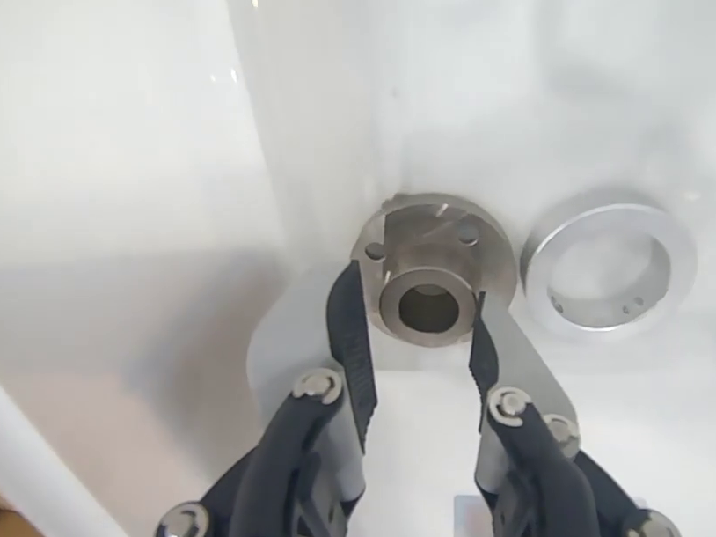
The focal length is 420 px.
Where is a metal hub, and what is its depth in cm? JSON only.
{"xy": [433, 264], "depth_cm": 12.7}
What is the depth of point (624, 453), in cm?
19.1
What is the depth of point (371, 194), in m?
0.133
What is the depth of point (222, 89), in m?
0.118
